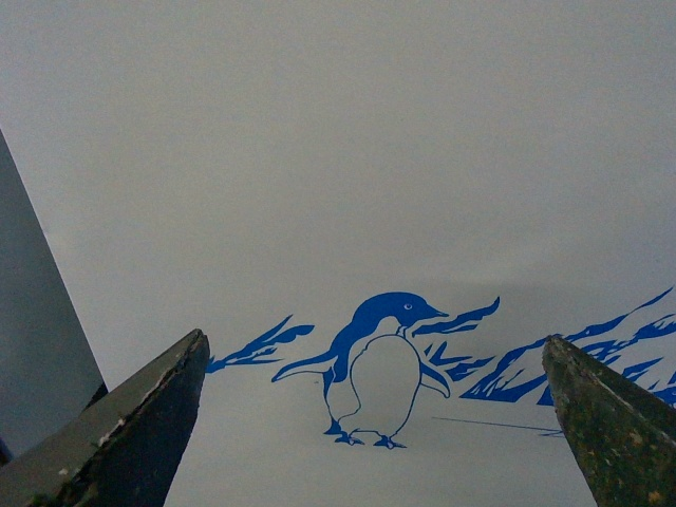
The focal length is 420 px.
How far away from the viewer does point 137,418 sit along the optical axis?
0.231ft

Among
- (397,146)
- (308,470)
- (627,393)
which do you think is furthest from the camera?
(308,470)

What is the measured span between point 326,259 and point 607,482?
0.493ft

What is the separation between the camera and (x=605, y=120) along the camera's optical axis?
0.555 ft

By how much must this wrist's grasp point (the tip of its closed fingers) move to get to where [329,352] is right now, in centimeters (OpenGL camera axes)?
(-1.4, -3.2, -14.1)

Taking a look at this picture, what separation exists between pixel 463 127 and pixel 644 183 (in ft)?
0.27

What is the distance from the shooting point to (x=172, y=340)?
0.833 feet

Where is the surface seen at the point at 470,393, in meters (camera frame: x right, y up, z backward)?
(0.078, -0.079, -0.246)

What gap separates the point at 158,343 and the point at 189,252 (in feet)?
0.24

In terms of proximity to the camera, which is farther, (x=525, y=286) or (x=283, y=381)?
(x=283, y=381)

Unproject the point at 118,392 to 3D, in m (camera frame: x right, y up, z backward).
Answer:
(-0.039, -0.024, -0.075)

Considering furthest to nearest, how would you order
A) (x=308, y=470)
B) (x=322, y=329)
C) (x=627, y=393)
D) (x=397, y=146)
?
(x=308, y=470)
(x=322, y=329)
(x=397, y=146)
(x=627, y=393)

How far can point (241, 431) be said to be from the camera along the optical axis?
0.29m

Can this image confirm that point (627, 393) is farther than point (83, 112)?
No

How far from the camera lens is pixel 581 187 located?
0.601ft

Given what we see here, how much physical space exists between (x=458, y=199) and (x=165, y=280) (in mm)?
159

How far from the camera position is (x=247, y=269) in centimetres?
22.0

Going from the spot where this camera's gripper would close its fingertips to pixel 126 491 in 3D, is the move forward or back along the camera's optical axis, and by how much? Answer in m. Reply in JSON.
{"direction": "back", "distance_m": 0.033}

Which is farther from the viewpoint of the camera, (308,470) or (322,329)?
(308,470)

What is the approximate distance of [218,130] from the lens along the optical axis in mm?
187

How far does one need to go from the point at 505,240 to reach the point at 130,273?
196mm

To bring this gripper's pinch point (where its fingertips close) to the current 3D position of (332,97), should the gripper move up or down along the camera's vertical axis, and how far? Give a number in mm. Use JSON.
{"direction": "up", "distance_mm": 89}

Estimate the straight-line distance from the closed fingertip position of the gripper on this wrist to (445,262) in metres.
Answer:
0.11

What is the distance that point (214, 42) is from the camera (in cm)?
17.1

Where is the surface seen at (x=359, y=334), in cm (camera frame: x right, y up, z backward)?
(1.2, -4.2, -23.5)

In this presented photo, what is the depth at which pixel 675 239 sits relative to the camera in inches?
7.45

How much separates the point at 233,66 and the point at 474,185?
115mm
